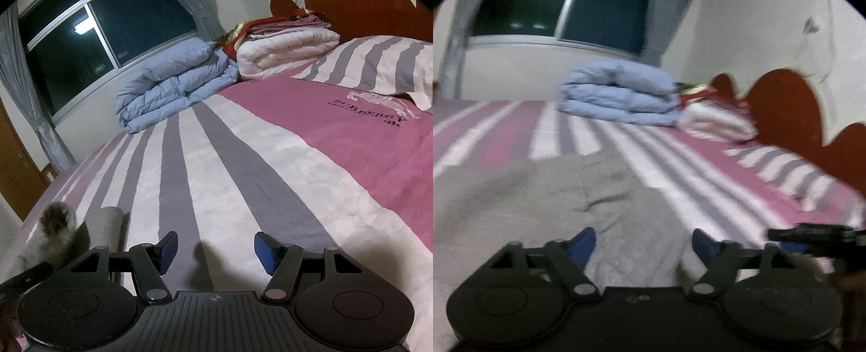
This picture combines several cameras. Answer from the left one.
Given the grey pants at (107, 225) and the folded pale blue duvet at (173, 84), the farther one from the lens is the folded pale blue duvet.
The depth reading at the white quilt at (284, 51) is 0.64m.
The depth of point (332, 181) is 0.18m.
